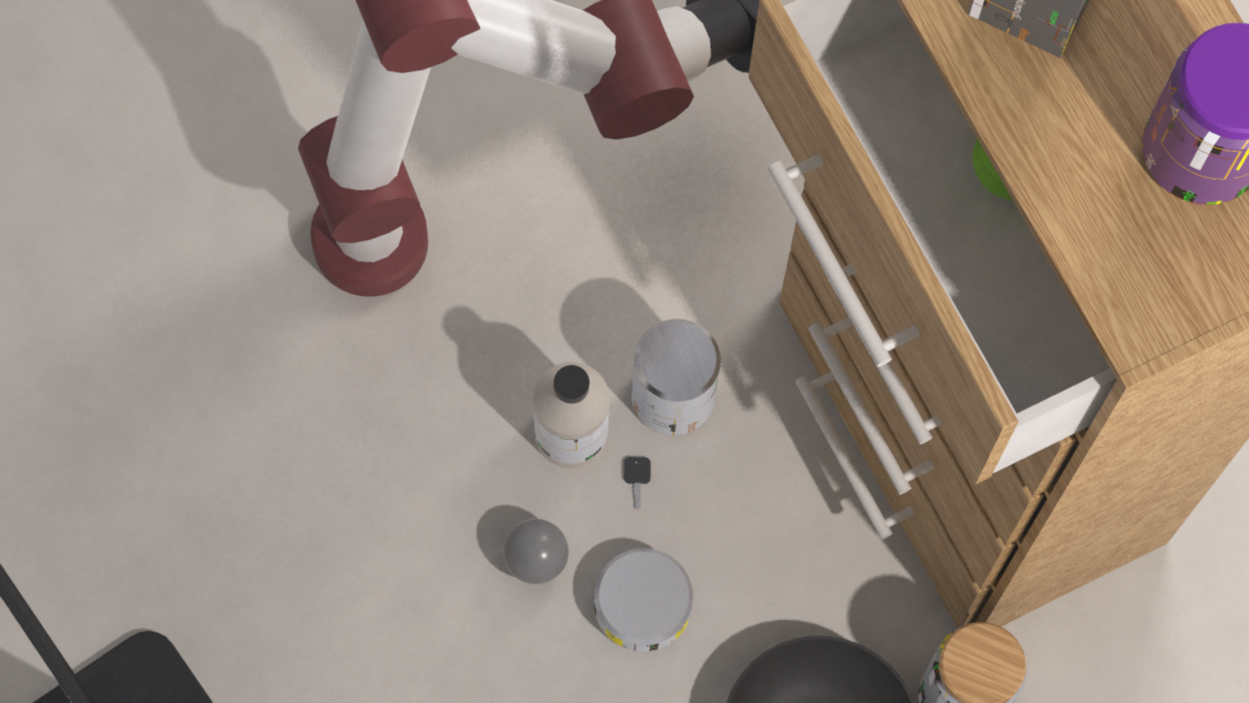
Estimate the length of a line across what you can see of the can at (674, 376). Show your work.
Physical size ≈ 7.2 cm
Opposite edges: (633, 372), (717, 381)
Size in pixels = √((717 − 633)² + (381 − 372)²) = 84 px
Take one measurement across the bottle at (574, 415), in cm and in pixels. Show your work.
Physical size ≈ 6.2 cm
Opposite edges: (534, 415), (607, 415)
Size in pixels = 607 − 534 = 73 px
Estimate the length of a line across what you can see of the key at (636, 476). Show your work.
Physical size ≈ 4.6 cm
Opposite edges: (636, 457), (636, 508)
Size in pixels = 508 − 457 = 51 px
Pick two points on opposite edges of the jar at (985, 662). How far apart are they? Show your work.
Physical size ≈ 7.7 cm
Opposite edges: (930, 662), (1025, 662)
Size in pixels = 1025 − 930 = 95 px
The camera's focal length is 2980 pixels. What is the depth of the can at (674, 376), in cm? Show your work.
Distance from the camera = focal length × physical size / size in pixels = 2980 × 7.2 / 84 = 255.4 cm
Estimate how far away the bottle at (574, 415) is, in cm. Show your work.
Distance from the camera = focal length × physical size / size in pixels = 2980 × 6.2 / 73 = 253.1 cm
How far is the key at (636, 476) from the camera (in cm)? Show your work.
Distance from the camera = focal length × physical size / size in pixels = 2980 × 4.6 / 51 = 268.8 cm
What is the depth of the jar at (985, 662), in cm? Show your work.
Distance from the camera = focal length × physical size / size in pixels = 2980 × 7.7 / 95 = 241.5 cm
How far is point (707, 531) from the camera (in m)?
2.602
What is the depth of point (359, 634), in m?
2.567
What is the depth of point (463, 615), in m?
2.575
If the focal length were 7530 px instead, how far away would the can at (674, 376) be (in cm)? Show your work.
Distance from the camera = focal length × physical size / size in pixels = 7530 × 7.2 / 84 = 645.4 cm
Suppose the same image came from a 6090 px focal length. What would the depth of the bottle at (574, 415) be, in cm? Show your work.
Distance from the camera = focal length × physical size / size in pixels = 6090 × 6.2 / 73 = 517.2 cm
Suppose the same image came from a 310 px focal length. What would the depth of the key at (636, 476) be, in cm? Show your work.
Distance from the camera = focal length × physical size / size in pixels = 310 × 4.6 / 51 = 28.0 cm
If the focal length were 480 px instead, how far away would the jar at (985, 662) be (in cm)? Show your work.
Distance from the camera = focal length × physical size / size in pixels = 480 × 7.7 / 95 = 38.9 cm
